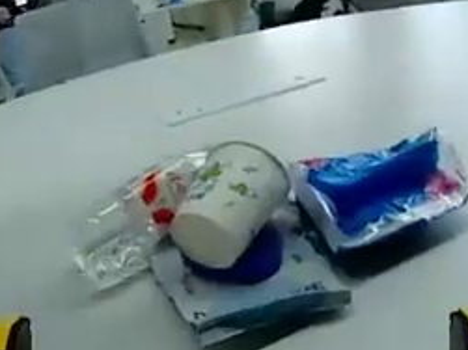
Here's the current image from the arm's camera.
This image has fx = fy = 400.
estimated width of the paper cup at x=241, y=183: 56 mm
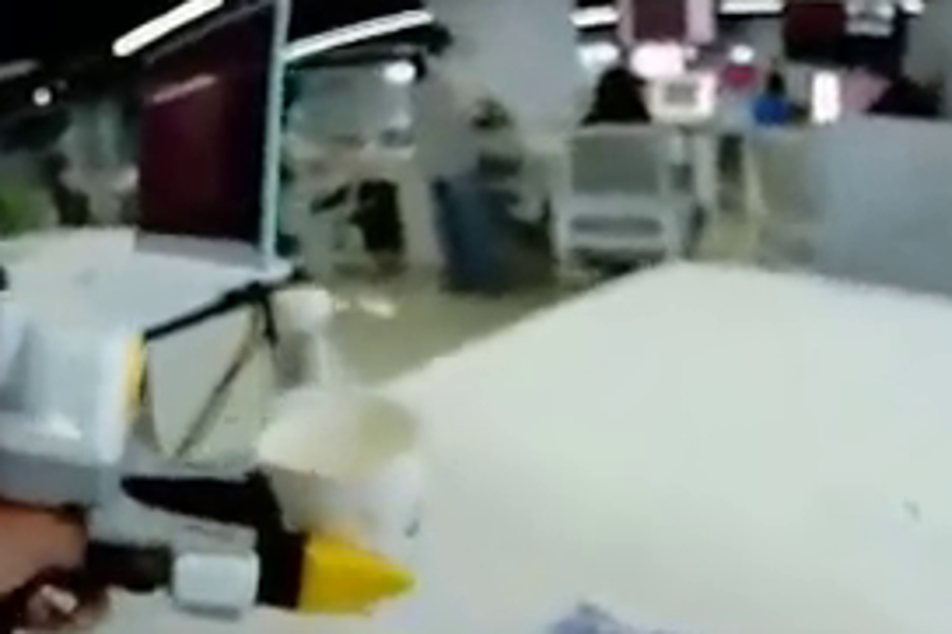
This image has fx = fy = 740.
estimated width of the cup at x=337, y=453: 73 mm
